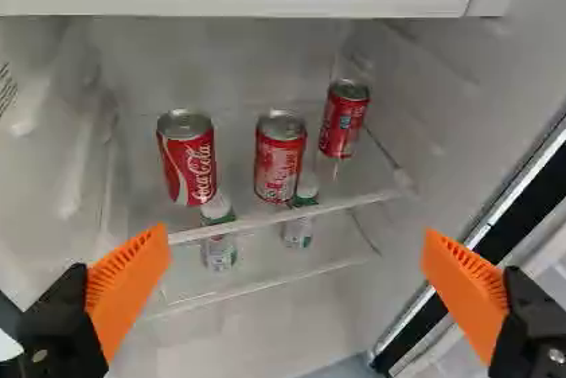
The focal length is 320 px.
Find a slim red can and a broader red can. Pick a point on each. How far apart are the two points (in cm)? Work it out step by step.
Slim red can: pixel (347, 102), depth ≈ 41.5 cm
Broader red can: pixel (183, 131), depth ≈ 32.2 cm
Offset across the image ≈ 18.5 cm
Depth offset = 41.5 − 32.2 = 9.3 cm
Total distance = √(offset across the image² + depth offset²) = √(18.5² + 9.3²) = 20.7 cm
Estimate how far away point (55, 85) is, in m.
0.268
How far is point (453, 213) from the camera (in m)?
0.392
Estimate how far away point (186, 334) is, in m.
0.591
